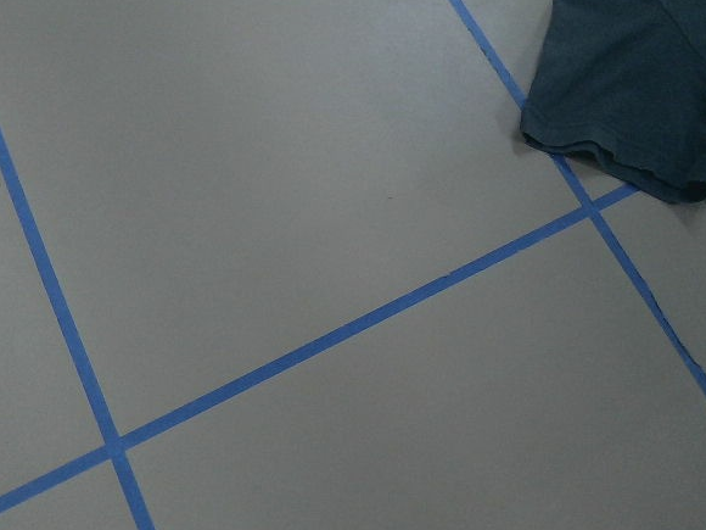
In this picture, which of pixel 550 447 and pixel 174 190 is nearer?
pixel 550 447

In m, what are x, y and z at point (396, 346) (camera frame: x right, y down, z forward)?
(0.032, 0.061, 0.421)

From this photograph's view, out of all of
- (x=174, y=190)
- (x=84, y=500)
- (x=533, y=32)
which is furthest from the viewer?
(x=533, y=32)

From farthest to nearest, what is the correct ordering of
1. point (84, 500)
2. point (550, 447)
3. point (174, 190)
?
point (174, 190) > point (550, 447) > point (84, 500)

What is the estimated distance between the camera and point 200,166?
0.450 m

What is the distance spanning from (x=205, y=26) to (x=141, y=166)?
5.46 inches

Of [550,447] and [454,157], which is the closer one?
[550,447]

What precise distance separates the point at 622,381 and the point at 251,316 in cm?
28.1

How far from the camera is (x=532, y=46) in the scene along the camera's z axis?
502 mm

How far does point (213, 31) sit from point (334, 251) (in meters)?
0.222

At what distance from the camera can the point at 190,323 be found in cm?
41.6

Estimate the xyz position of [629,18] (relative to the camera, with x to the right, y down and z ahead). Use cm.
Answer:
(25.0, -22.2, 51.0)

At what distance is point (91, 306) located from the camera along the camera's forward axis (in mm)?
415

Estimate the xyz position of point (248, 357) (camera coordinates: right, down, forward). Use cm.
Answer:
(-7.6, 6.7, 41.2)

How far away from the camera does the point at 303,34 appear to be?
489mm

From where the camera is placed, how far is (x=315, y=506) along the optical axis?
388 millimetres

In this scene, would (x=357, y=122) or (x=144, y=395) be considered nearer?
(x=144, y=395)

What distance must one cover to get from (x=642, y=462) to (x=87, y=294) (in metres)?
0.423

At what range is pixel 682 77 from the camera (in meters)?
0.495

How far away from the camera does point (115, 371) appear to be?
15.89 inches

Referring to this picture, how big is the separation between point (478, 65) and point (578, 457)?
1.074ft

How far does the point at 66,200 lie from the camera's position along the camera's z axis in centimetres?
43.5

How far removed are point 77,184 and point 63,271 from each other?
70mm
